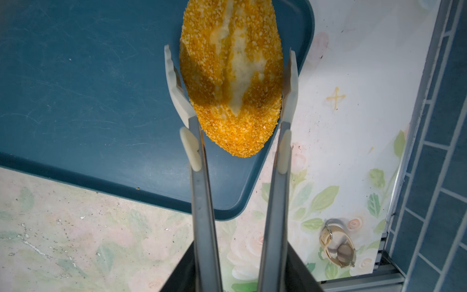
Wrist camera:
| fingertip distance (the crumb-coated bun seen at (227,131)) | 4 inches |
